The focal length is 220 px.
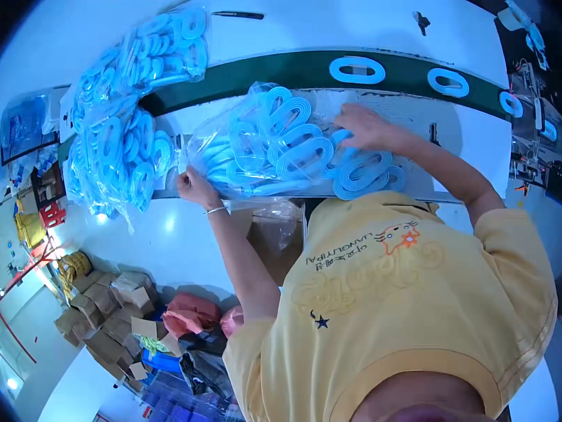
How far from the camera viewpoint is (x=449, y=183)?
0.927 feet

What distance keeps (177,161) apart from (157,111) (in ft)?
0.648

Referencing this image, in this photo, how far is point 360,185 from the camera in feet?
1.368

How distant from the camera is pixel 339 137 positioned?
0.406 m

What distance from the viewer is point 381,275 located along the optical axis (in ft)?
0.608

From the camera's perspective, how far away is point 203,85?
45.4cm

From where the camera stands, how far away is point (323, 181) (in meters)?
0.433

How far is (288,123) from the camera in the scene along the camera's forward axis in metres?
0.406

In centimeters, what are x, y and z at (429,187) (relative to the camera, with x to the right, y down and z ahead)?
(32.6, -5.7, 39.6)

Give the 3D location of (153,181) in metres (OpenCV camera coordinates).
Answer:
(-0.345, -0.083, 0.511)

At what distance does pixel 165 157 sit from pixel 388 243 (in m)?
0.525

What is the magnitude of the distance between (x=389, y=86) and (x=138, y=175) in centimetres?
67.0

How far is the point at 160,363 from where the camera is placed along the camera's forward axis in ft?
5.788

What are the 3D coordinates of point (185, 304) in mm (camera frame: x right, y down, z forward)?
(-964, 915, 1867)

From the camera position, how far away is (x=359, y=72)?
1.229 ft
